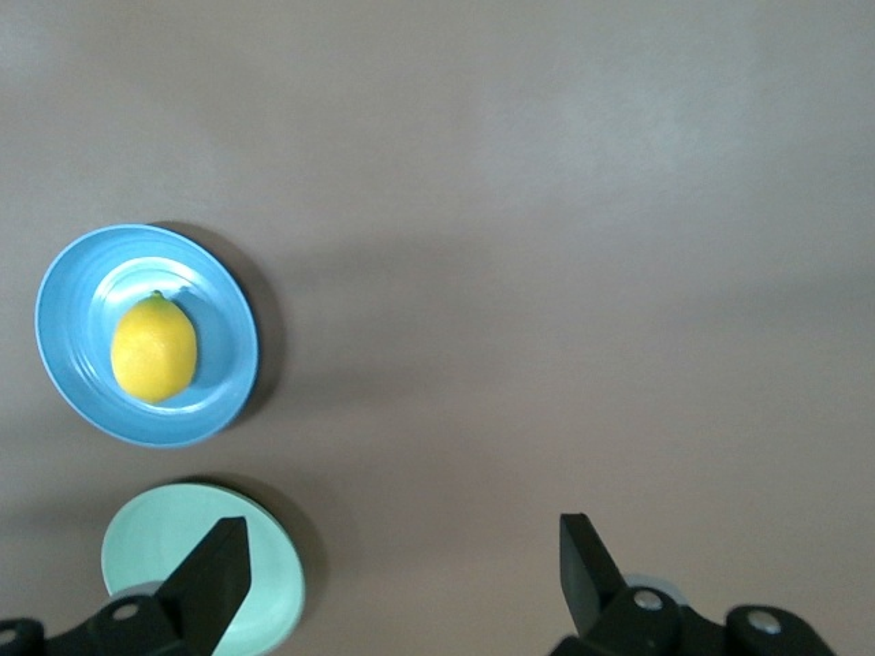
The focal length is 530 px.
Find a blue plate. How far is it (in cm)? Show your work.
Position in the image: (81, 397)
Endpoints: (62, 251), (232, 420)
Size in the image = sqrt((232 - 62)^2 + (420 - 251)^2) = 240 px
True size ≈ 20.0 cm
Depth = focal length * true size / size in the image = 530 * 20.0 / 240 = 44.2 cm
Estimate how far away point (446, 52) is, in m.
0.407
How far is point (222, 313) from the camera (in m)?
0.464
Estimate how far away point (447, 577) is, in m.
0.514
